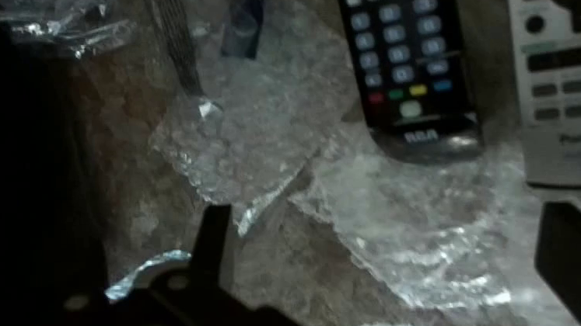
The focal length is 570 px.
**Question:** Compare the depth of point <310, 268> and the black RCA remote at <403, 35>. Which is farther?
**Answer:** point <310, 268>

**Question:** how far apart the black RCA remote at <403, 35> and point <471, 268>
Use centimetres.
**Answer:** 10.6

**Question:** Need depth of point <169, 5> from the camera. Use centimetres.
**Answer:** 26.5

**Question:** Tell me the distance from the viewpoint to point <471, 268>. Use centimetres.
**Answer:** 25.1

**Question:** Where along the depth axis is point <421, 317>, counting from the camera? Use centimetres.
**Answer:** 27.5

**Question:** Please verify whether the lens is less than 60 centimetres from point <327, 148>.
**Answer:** yes

